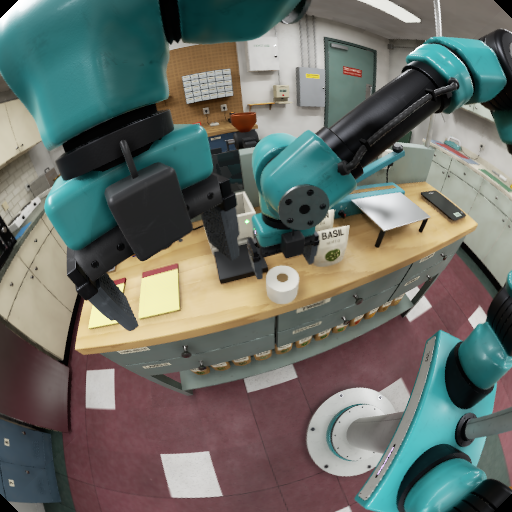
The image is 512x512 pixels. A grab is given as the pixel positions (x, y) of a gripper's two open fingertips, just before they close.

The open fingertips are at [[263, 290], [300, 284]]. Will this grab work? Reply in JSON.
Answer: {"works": true}

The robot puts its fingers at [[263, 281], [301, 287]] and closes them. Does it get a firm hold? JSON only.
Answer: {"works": true}

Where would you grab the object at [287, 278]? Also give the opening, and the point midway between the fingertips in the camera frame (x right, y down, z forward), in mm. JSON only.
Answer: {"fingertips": [[261, 286], [302, 287]], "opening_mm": 89, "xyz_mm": [57, 68, 454]}

